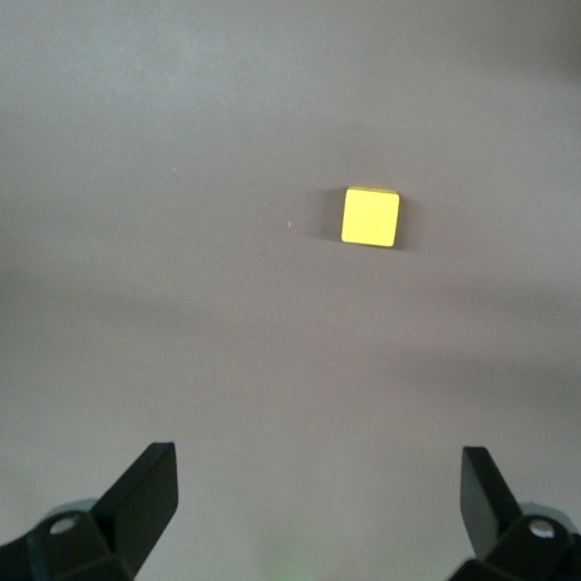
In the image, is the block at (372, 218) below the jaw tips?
no
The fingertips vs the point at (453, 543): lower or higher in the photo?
higher
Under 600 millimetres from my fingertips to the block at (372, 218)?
yes
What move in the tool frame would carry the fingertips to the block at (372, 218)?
29 millimetres right; 84 millimetres up; 305 millimetres forward
